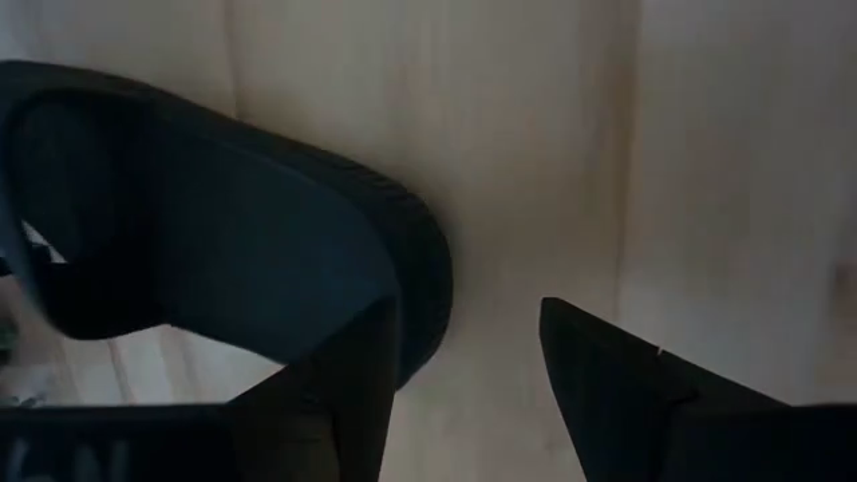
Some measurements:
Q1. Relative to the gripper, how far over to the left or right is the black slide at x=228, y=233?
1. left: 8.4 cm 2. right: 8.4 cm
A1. 1.

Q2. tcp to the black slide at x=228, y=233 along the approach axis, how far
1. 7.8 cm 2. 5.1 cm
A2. 2.

